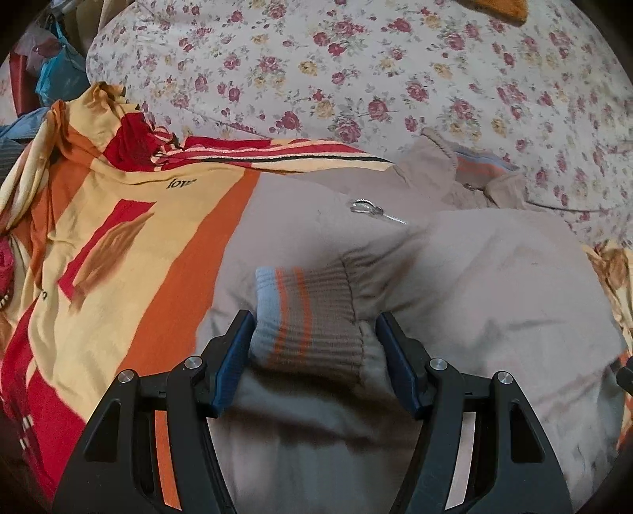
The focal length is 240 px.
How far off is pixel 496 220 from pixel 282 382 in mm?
197

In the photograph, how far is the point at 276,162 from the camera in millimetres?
271

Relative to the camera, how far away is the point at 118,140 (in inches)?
10.07

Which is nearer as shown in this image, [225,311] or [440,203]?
[225,311]

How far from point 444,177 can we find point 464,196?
0.04m

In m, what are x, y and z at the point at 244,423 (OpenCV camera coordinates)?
(-0.031, 0.074, 0.090)

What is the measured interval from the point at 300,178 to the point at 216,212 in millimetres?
88

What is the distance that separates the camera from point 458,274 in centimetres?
12.9

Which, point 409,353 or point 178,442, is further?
point 409,353

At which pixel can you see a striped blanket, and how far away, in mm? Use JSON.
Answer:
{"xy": [131, 244], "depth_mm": 173}

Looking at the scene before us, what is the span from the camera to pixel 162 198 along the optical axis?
0.24 m

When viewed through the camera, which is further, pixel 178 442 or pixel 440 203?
pixel 440 203

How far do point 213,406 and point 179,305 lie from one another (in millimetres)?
110

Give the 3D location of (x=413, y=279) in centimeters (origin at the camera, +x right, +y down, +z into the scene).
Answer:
(5.6, 1.1, 12.9)

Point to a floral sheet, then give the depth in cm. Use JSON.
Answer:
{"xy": [356, 71], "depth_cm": 23.2}

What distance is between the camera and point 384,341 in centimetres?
9.8

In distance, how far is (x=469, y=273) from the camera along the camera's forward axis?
0.13 meters

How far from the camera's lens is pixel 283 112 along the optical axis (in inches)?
10.64

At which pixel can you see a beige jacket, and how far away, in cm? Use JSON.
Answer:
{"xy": [454, 277], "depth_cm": 12.9}

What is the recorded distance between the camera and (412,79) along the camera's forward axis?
0.22 m
